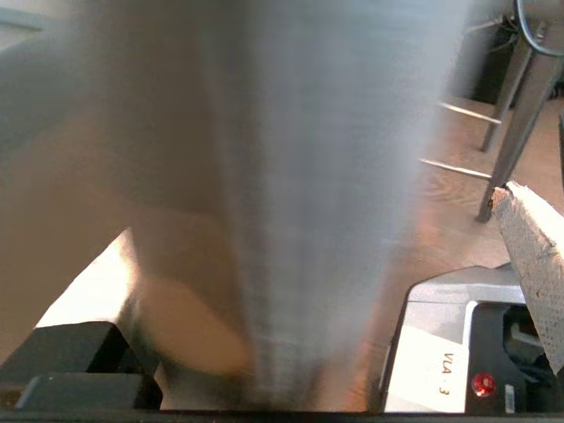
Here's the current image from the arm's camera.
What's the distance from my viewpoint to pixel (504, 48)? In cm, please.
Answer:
131.5 cm
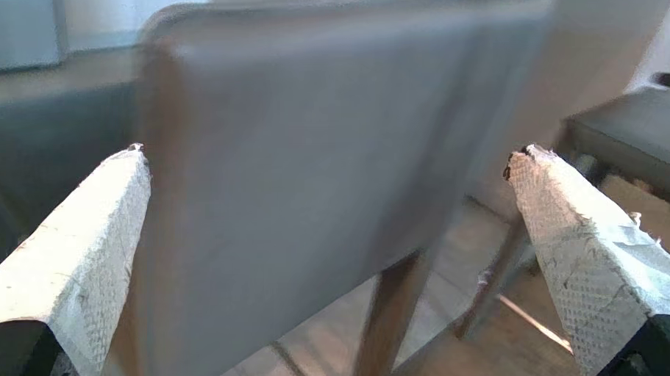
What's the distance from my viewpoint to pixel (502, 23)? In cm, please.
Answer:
33.2 cm
